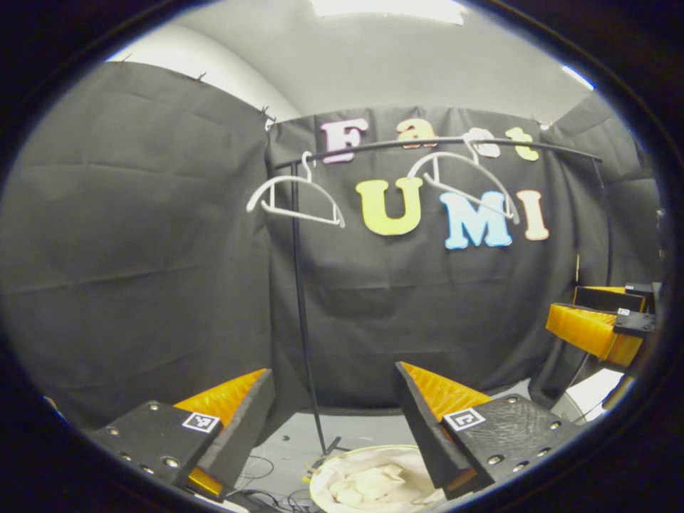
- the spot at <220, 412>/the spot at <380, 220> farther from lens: spot at <380, 220>
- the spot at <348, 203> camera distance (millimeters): 1033
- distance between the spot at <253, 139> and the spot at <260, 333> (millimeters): 1197
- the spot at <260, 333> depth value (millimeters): 1006
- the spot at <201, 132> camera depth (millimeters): 730
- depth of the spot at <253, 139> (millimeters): 1064
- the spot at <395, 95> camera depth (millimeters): 1916
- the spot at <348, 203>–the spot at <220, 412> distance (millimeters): 1029
